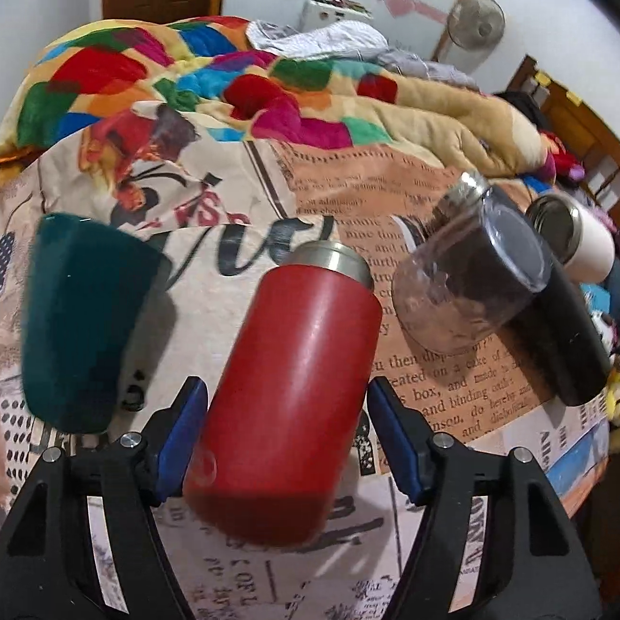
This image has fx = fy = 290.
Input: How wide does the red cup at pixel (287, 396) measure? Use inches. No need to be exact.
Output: 2in.
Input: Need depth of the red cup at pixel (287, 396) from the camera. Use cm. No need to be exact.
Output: 10cm.
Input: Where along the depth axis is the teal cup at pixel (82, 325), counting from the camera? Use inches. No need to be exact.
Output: 4in.
